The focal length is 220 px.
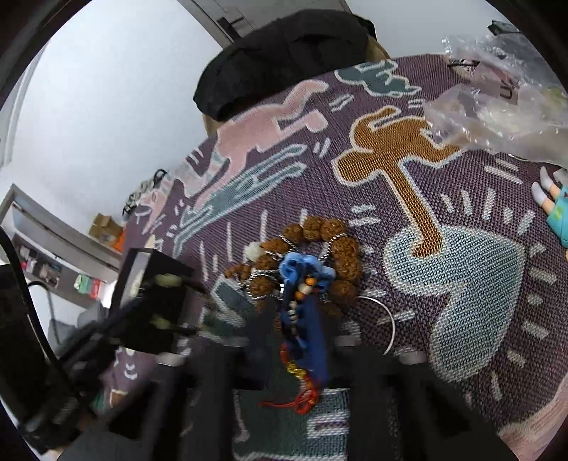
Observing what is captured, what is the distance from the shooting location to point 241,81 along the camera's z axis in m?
0.401

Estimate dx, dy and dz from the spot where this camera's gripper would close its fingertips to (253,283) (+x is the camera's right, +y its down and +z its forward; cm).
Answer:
(-2.7, -0.6, 3.5)

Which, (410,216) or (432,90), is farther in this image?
(432,90)

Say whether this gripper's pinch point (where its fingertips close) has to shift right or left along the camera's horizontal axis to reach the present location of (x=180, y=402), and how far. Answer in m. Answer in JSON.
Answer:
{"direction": "left", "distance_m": 0.035}

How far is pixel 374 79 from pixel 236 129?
238mm

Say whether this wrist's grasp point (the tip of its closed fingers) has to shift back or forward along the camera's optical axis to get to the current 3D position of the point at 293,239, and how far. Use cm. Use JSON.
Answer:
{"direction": "forward", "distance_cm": 4.7}

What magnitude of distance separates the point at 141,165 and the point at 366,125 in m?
1.980

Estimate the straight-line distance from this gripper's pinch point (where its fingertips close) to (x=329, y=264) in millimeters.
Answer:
52

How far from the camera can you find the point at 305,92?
0.280 metres

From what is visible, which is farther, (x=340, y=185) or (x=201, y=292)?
(x=201, y=292)

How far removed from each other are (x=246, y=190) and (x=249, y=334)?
212 millimetres

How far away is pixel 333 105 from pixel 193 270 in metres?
0.293

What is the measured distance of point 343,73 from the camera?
258 mm

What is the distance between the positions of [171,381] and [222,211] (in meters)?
0.241

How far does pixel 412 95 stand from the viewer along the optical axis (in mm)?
202

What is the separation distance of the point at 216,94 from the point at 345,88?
33.0 centimetres

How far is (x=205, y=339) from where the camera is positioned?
7.55 inches

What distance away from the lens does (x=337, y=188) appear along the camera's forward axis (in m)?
0.196

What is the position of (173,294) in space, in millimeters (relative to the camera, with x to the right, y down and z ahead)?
(-131, 57, 223)

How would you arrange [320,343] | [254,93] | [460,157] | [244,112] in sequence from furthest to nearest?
1. [254,93]
2. [244,112]
3. [460,157]
4. [320,343]

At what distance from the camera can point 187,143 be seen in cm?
149.6

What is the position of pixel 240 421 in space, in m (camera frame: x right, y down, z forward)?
(-0.039, 0.147, 0.135)

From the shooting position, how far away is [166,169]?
5.364 feet

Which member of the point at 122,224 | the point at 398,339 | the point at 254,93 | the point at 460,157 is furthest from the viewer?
the point at 122,224

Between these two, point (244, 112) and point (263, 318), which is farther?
point (244, 112)

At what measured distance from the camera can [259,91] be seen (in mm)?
427

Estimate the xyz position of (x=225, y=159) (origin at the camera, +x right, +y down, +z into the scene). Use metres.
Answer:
(-0.104, -0.145, 0.341)
